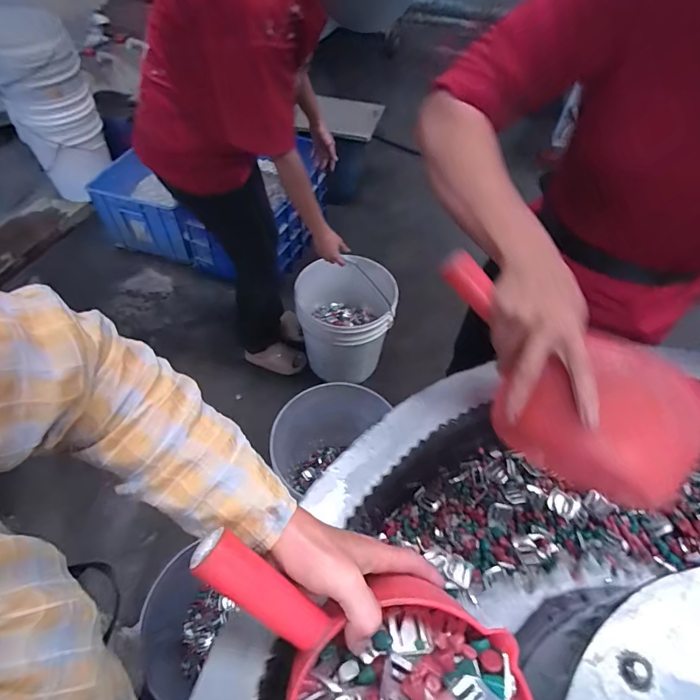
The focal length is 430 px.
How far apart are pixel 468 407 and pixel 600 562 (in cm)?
31.8

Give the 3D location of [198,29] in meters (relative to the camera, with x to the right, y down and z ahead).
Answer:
(-0.249, -0.526, 0.701)

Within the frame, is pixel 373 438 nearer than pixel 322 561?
No

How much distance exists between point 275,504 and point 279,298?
4.682 feet

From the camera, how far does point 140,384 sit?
293mm

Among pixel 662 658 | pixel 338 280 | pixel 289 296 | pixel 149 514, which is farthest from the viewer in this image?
pixel 289 296

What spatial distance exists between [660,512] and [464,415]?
0.370 m

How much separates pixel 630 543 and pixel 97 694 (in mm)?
656

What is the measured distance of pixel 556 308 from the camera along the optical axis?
343 mm

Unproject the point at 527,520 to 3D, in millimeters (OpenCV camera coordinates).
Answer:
(254, 244, 605)

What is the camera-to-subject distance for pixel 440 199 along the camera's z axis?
418 mm

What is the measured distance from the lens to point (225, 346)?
161.0 centimetres

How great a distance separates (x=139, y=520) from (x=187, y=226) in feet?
3.414

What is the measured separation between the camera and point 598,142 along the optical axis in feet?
1.563

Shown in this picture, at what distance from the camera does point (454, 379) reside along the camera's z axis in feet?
1.703

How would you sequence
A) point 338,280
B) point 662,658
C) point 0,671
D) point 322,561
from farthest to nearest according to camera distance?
point 338,280 > point 662,658 > point 322,561 > point 0,671

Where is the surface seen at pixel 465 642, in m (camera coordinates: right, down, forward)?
(0.082, 0.209, 0.303)

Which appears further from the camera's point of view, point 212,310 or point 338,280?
point 212,310

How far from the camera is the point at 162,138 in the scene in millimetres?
887

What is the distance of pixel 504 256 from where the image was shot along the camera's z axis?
1.278 feet

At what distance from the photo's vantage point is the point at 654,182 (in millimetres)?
486

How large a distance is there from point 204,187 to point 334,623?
980mm

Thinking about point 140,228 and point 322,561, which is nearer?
point 322,561
